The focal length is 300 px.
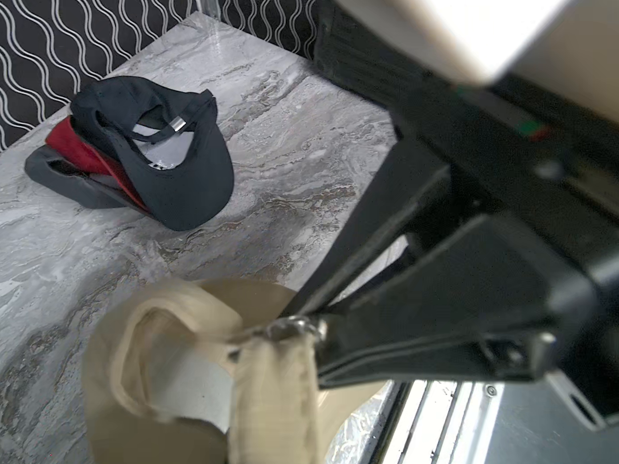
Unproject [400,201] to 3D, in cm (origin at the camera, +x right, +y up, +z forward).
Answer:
(2.6, 0.9, 9.3)

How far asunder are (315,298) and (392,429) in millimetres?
321

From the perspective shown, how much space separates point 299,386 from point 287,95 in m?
0.580

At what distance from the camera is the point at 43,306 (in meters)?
0.352

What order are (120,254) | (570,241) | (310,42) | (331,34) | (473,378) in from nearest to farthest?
(570,241)
(473,378)
(120,254)
(331,34)
(310,42)

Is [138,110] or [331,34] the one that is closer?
[138,110]

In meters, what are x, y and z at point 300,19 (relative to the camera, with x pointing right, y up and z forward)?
(-0.023, 0.427, 0.642)

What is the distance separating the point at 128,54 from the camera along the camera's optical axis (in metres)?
0.602

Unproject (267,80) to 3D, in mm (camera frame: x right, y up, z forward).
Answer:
(-88, 286, 594)

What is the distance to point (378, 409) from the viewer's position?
35.4 centimetres

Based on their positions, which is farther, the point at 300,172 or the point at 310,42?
the point at 310,42

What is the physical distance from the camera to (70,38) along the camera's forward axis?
0.494 m

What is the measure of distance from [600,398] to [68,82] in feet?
2.494

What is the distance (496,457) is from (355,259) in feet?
1.239

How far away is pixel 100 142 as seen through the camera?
330mm

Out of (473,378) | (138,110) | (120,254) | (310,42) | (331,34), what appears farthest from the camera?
(310,42)

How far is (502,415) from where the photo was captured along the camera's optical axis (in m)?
0.365

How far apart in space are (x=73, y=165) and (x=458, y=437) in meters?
0.567

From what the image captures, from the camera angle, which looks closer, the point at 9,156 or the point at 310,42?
the point at 9,156

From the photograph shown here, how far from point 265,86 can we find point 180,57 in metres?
0.204

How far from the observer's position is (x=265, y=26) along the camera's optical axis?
69.7cm

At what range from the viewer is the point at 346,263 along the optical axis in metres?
0.097

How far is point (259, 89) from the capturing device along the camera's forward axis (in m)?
0.579
